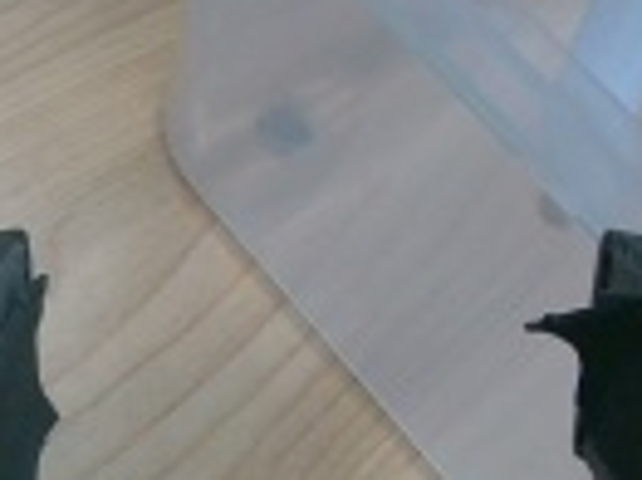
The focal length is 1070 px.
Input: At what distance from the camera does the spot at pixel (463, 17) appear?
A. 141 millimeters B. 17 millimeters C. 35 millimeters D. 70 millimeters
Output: A
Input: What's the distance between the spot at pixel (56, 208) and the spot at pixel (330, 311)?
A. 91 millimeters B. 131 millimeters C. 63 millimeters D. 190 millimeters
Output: C
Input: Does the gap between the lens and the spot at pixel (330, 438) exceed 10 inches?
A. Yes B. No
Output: B
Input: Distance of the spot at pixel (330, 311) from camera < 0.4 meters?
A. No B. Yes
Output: B
